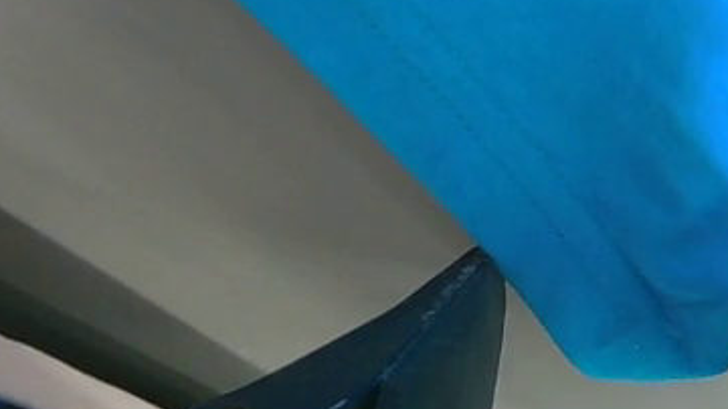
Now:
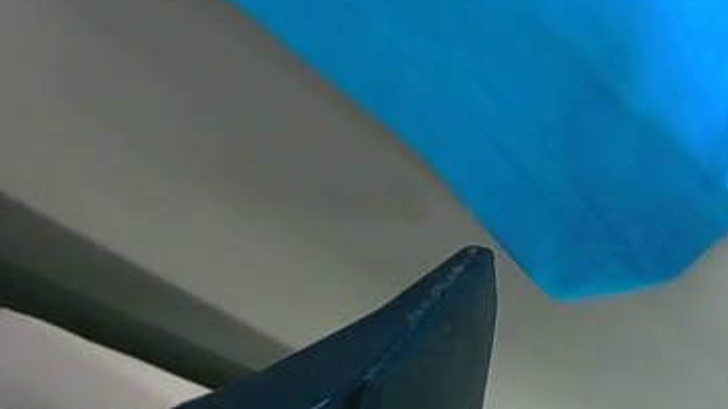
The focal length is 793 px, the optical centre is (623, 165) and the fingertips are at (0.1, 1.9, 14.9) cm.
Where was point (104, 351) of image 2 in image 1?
[96, 382]
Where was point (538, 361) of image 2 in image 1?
out of view
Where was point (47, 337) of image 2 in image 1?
[37, 364]
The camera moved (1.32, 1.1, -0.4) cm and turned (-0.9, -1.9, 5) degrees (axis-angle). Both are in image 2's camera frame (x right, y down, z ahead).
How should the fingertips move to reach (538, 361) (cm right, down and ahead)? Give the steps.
Match in image 1: out of view, so can't triangulate
Depth by eye ≈ 18.7 cm
Right of the camera = (x - centre x) · depth / focal length = (538 - 623) · 18.7 / 793 = -2.0 cm
Down from the camera = (y - centre y) · depth / focal length = (361 - 165) · 18.7 / 793 = 4.6 cm
From the fingertips = (right, down, depth) - fingertips = (-2.0, 4.6, 18.7) - (0.1, 1.9, 14.9) = (-2.1, 2.7, 3.8) cm
Would the fingertips close on that exact spot? no
